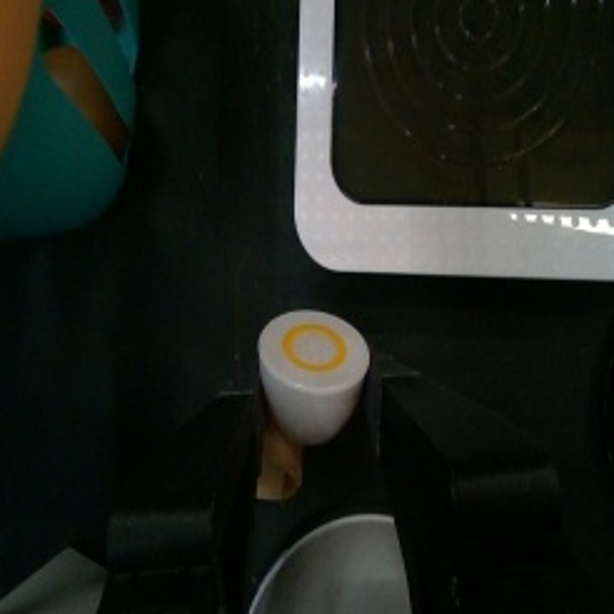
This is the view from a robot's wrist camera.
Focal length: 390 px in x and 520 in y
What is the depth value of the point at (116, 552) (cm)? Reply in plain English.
It's roughly 6.8 centimetres from the lens.

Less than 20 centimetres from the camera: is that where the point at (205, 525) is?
yes

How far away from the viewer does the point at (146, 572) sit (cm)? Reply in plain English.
The point at (146, 572) sits about 6.9 centimetres away.

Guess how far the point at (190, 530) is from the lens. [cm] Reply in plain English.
That's 6.9 centimetres.

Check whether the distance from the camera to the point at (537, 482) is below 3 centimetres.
no

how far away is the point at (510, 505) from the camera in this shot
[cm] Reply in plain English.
7.1 centimetres, roughly.

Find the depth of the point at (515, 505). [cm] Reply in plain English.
Approximately 7.1 centimetres.

